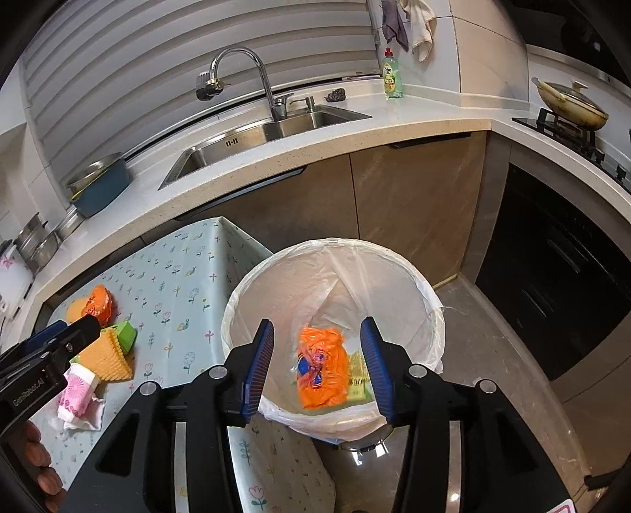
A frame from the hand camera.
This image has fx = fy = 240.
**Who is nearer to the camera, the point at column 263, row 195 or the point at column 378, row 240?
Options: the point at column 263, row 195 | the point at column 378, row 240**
the point at column 263, row 195

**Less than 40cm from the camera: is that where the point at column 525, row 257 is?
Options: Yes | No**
No

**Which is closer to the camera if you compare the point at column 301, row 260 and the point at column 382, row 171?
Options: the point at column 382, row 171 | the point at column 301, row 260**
the point at column 301, row 260

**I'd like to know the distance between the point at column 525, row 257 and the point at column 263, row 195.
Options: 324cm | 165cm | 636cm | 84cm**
84cm

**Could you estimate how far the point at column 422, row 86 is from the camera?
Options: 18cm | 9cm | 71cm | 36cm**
71cm

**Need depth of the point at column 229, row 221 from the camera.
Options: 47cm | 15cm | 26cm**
47cm

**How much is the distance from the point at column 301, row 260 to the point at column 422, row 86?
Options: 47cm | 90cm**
90cm

